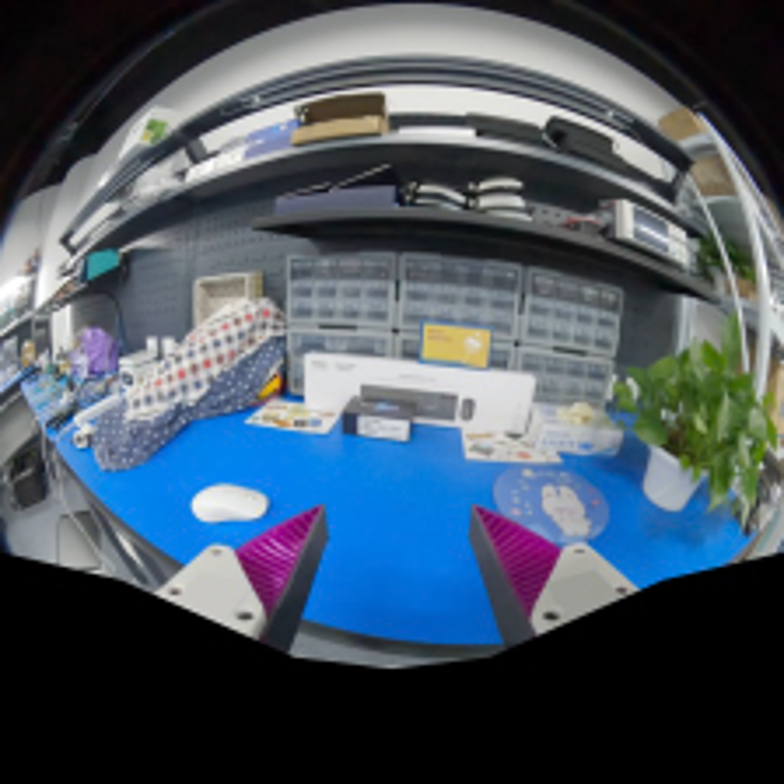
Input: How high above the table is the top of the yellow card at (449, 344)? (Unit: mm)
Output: 224 mm
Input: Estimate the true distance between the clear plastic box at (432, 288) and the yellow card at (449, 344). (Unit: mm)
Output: 141 mm
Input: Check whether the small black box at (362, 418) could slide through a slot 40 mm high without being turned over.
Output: No
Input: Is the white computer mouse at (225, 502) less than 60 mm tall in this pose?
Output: Yes
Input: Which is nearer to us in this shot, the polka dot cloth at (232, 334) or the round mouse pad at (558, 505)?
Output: The round mouse pad
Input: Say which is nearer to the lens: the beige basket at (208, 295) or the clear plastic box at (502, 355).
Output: The clear plastic box
